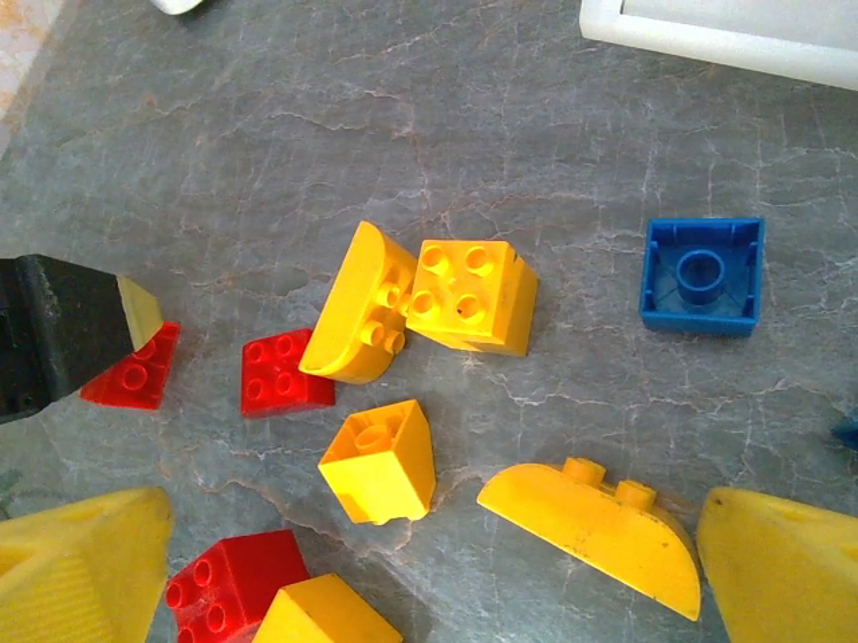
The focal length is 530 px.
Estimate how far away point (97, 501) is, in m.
0.084
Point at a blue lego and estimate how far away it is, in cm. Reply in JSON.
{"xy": [703, 275], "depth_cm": 16.1}
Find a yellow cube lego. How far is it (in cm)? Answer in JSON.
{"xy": [380, 460], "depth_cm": 17.8}
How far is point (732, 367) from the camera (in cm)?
16.5
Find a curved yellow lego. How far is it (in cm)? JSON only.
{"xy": [590, 536], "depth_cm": 14.2}
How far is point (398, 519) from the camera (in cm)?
20.2
